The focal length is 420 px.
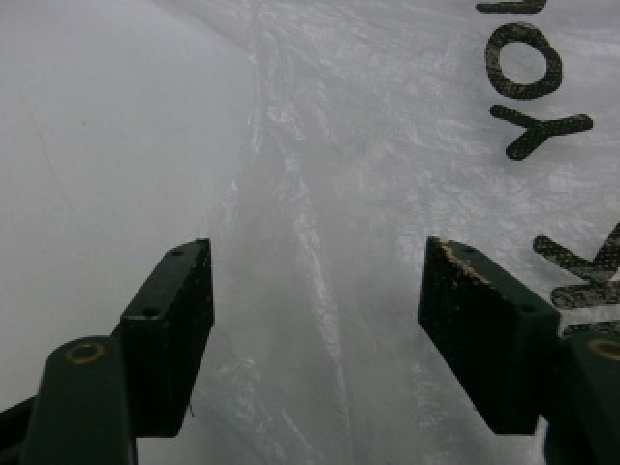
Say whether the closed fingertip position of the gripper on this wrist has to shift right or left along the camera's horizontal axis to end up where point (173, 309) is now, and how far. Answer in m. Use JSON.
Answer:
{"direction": "left", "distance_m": 0.023}

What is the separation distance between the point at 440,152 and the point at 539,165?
1.18 inches

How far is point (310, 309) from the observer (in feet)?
0.396

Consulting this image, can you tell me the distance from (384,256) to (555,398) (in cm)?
6.4

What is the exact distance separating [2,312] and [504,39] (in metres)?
0.189

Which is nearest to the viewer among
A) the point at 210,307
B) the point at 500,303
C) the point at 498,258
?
the point at 500,303

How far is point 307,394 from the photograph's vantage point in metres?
0.113

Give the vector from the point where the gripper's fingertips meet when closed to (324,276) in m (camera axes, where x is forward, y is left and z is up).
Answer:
(0.011, -0.004, -0.004)

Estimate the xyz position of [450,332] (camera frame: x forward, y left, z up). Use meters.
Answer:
(0.085, -0.027, -0.020)

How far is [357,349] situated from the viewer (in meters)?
0.117

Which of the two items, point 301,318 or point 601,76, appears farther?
point 601,76

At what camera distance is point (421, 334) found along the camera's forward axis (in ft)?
0.376

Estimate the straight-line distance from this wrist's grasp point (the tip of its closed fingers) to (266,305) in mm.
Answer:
20

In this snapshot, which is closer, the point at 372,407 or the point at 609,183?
the point at 372,407

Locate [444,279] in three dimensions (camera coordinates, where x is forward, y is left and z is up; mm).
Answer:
(87, -27, -10)

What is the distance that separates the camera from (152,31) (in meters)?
0.162

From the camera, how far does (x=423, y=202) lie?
0.433 feet

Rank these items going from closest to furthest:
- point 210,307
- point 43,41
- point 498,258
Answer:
point 210,307 → point 498,258 → point 43,41

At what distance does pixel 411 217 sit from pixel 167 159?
0.270 feet

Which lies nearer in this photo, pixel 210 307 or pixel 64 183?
pixel 210 307

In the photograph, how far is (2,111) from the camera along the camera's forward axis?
146 millimetres

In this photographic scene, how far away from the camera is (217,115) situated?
14.7 cm

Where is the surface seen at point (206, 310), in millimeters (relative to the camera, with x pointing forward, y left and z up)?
(92, 23, -18)

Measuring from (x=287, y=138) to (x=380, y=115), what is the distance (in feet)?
0.106

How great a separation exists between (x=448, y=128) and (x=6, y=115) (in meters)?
0.157

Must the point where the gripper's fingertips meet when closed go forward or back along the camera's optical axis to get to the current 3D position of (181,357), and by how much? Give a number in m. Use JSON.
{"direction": "back", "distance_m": 0.039}

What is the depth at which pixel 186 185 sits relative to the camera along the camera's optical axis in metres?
0.136
